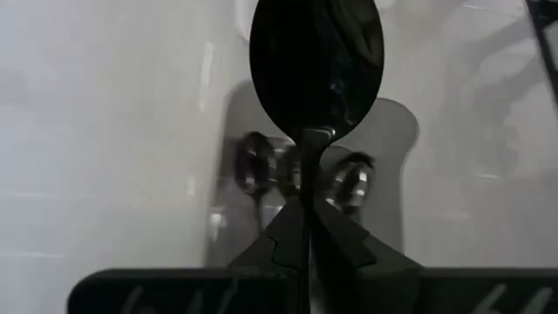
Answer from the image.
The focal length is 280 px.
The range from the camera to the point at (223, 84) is 0.27 meters.
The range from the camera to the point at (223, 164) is 0.25 meters.
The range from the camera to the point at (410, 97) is 0.31 meters.
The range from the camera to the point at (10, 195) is 0.22 meters.
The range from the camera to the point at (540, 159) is 0.31 meters.
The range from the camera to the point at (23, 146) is 0.23 meters.
